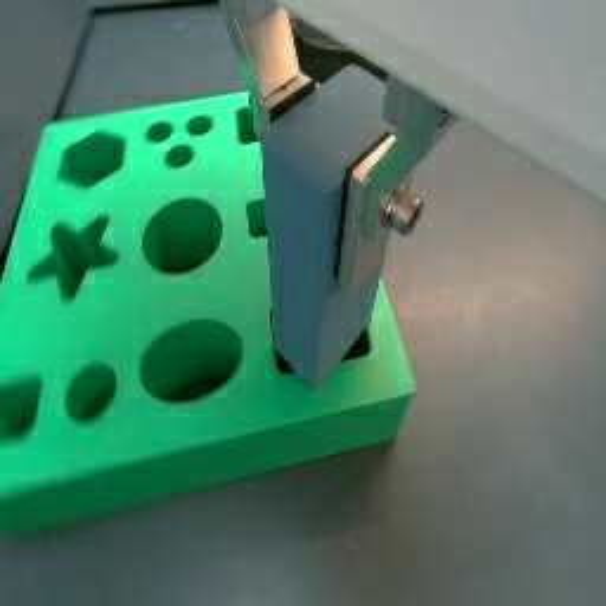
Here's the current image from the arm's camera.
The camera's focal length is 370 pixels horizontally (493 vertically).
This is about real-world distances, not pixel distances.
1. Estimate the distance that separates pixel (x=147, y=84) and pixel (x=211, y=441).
361 mm
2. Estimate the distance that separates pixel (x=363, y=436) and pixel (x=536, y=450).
110 mm
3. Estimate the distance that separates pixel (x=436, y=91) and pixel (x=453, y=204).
280 mm
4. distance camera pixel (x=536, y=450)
227 mm
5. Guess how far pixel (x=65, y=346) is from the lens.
206 mm
